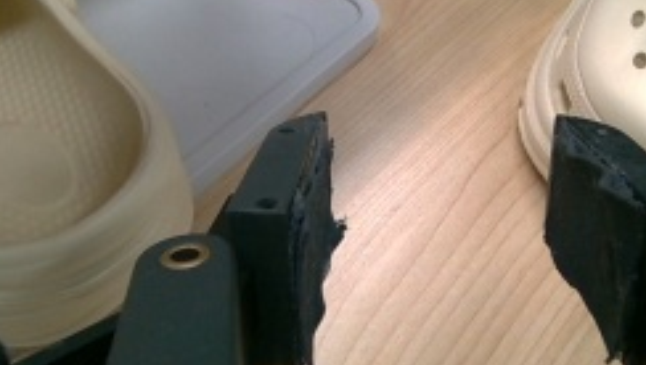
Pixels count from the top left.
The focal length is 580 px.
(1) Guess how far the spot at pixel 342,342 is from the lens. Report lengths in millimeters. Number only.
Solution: 210
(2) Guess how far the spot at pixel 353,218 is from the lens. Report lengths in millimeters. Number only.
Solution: 238
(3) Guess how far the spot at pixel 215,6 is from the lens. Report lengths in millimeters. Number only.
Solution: 282
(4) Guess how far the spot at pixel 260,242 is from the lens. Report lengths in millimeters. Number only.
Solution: 78
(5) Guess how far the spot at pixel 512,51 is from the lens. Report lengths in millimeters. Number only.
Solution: 300
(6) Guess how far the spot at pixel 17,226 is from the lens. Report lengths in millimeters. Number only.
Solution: 176
